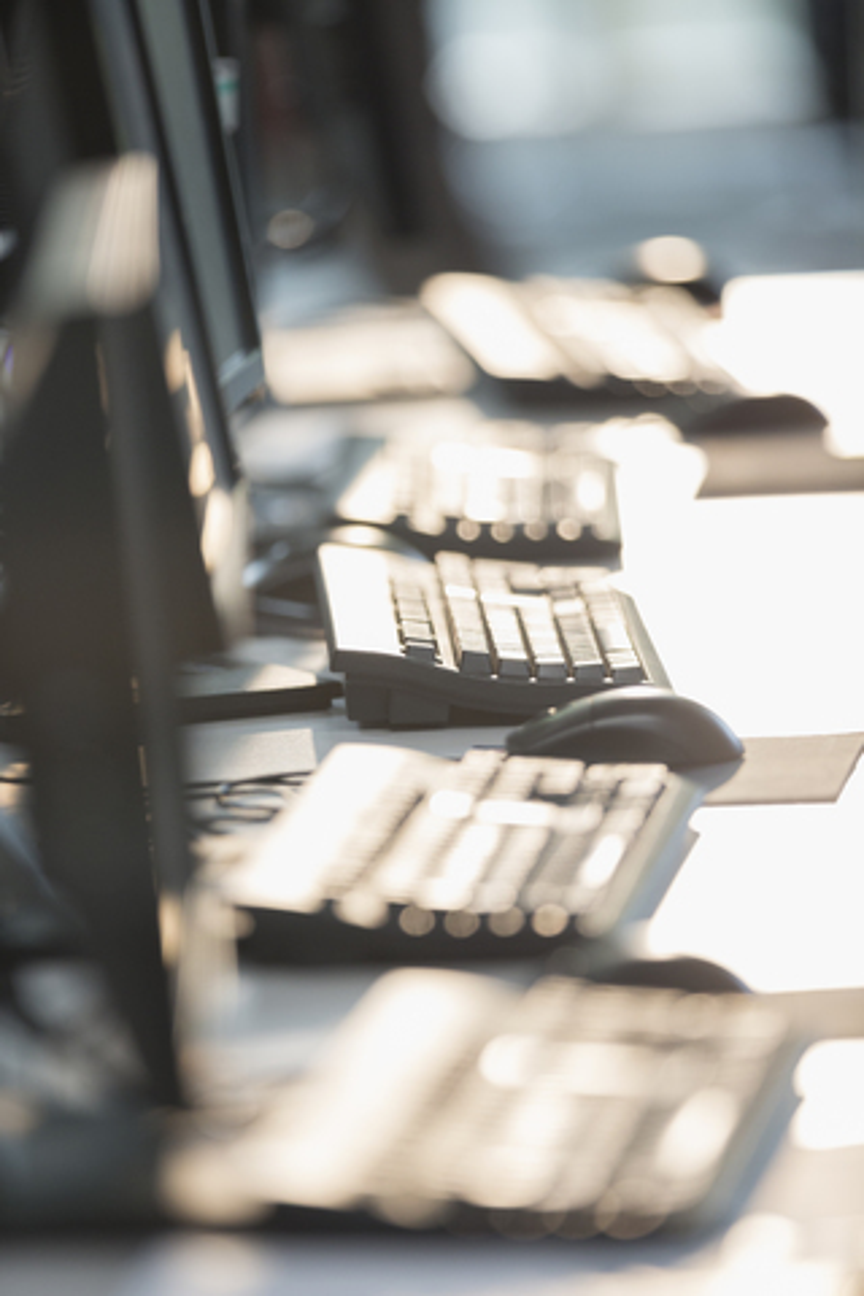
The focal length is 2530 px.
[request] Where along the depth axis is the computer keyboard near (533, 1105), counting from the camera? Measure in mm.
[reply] I'd estimate 823 mm.
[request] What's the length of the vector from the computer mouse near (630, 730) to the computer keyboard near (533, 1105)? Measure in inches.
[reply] The distance is about 12.6 in.
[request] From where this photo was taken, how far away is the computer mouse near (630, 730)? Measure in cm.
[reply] The camera is 111.9 cm from the computer mouse near (630, 730).
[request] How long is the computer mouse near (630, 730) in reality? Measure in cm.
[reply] I'd guess 10.1 cm.
